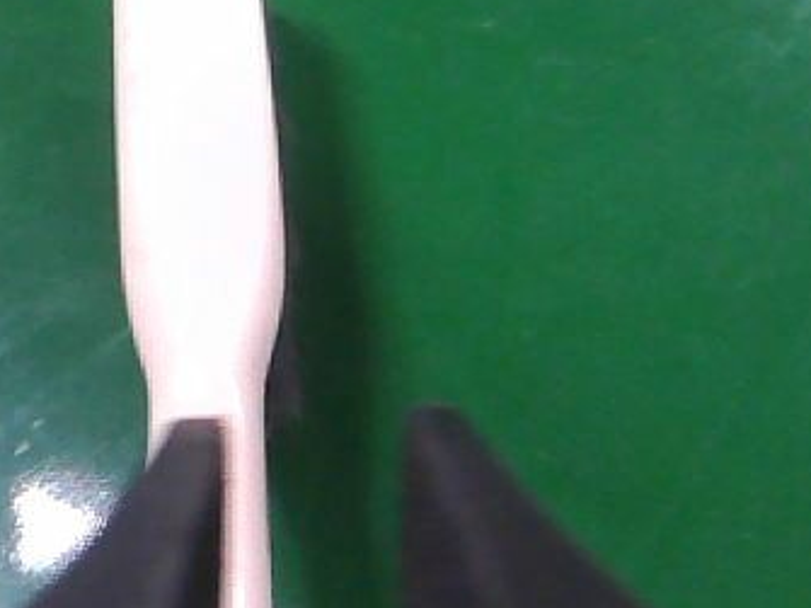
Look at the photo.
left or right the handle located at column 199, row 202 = left
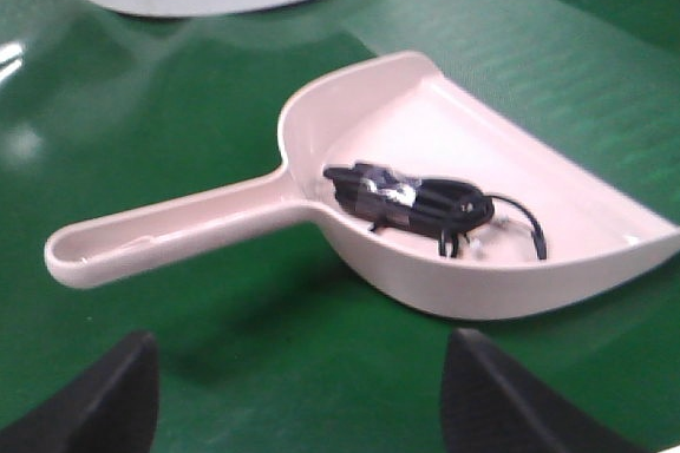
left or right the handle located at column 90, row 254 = left
